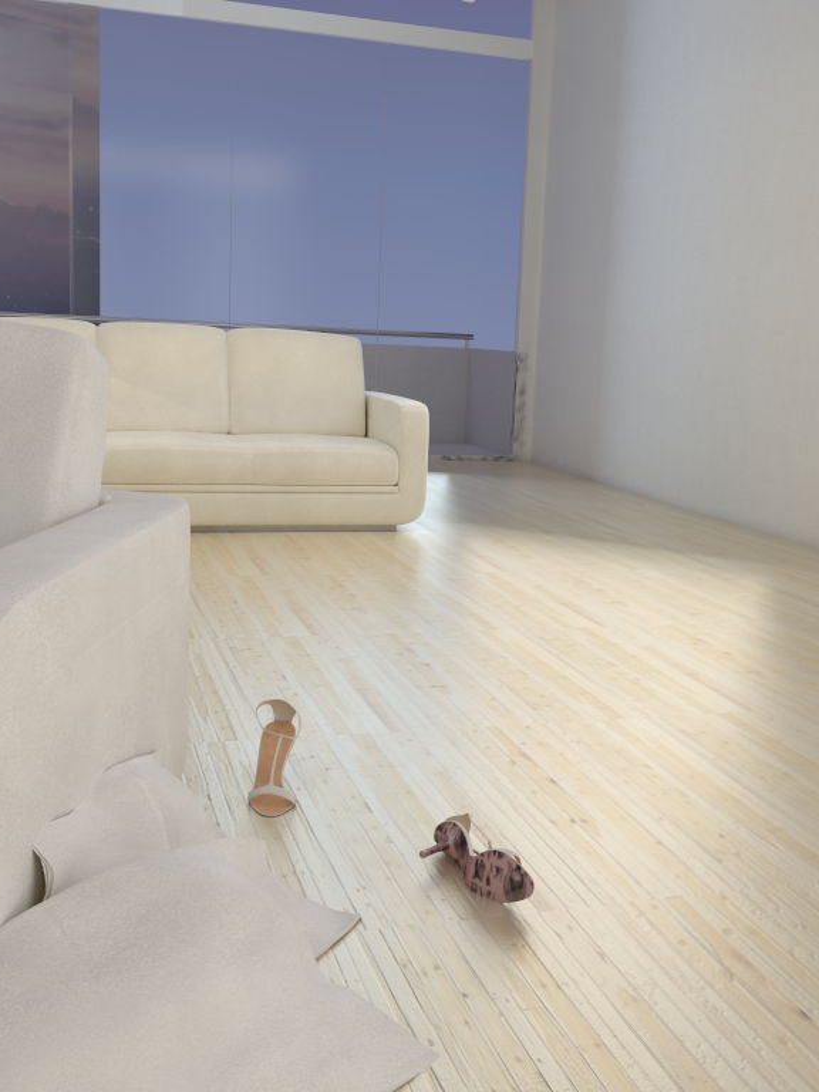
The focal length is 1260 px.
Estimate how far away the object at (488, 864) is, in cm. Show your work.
Opposite edges: (435, 829), (531, 895)
Actual size ~ 18.7 cm
Size in pixels = sqrt((531 - 435)**2 + (895 - 829)**2) = 116 px
Distance from the camera = focal length * actual size / size in pixels = 1260 * 18.7 / 116 = 203.1 cm
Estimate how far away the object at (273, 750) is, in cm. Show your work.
Opposite edges: (277, 699), (270, 816)
Actual size ~ 22.1 cm
Size in pixels = sqrt((277 - 270)**2 + (816 - 699)**2) = 117 px
Distance from the camera = focal length * actual size / size in pixels = 1260 * 22.1 / 117 = 238.0 cm
